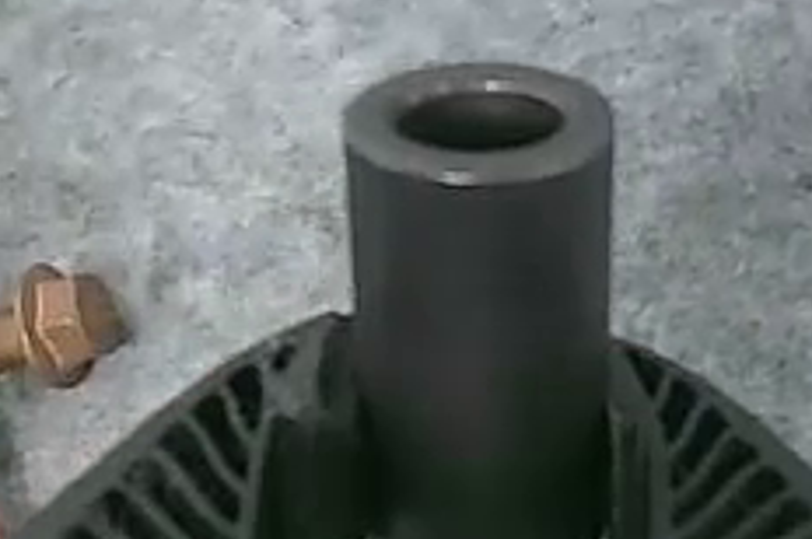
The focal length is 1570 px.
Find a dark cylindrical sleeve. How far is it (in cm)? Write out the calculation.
Position in the image: (477, 274)
Edges: (351, 330), (610, 330)
Apparent size = 610 − 351 = 259 px
True size ≈ 2.0 cm
Depth = focal length × true size / apparent size = 1570 × 2.0 / 259 = 12.1 cm
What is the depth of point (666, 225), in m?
0.256
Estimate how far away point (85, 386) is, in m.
0.263
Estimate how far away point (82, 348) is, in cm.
25.5
